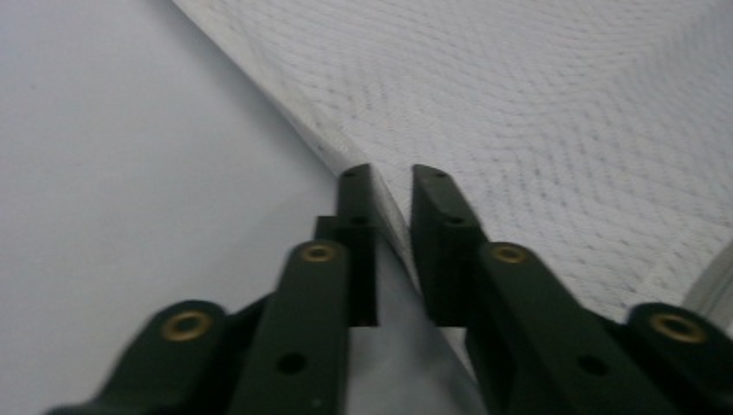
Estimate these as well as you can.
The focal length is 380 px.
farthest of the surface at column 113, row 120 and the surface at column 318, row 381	The surface at column 113, row 120
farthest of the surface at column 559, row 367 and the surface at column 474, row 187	The surface at column 474, row 187
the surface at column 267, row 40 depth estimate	14.3 cm
